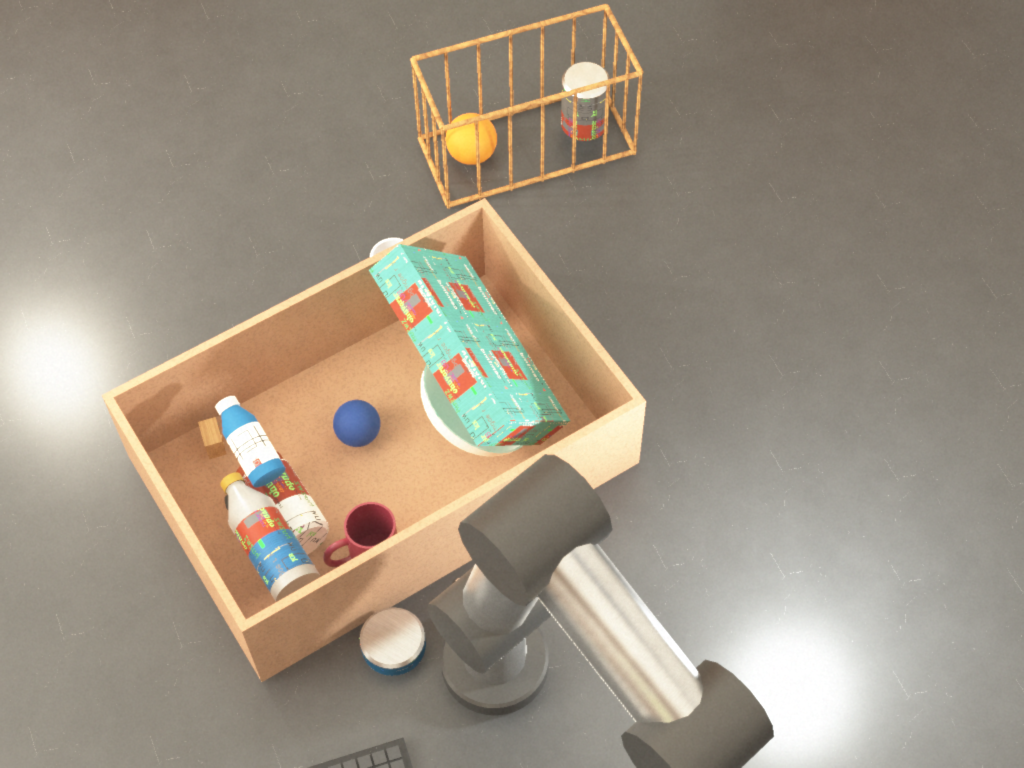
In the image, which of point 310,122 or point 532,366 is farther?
point 310,122

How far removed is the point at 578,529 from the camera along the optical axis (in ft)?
5.387

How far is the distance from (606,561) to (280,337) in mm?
791

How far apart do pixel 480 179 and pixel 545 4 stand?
1.393 feet

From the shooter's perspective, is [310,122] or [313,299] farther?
[310,122]

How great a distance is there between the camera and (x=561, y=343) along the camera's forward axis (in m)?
2.317

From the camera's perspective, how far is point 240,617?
201.3 centimetres

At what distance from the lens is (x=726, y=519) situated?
2262 mm

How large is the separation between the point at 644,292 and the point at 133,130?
0.866 meters

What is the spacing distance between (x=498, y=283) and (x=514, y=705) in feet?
2.150

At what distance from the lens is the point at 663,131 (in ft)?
8.589

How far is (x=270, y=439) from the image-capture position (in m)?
2.333

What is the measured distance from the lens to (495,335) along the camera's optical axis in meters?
2.228

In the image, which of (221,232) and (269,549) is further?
(221,232)

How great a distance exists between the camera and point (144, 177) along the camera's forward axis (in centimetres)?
258.3

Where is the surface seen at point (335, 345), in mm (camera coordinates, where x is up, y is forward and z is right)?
(56, 2388, -257)

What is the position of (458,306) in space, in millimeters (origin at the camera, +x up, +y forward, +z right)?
(103, 2189, -71)

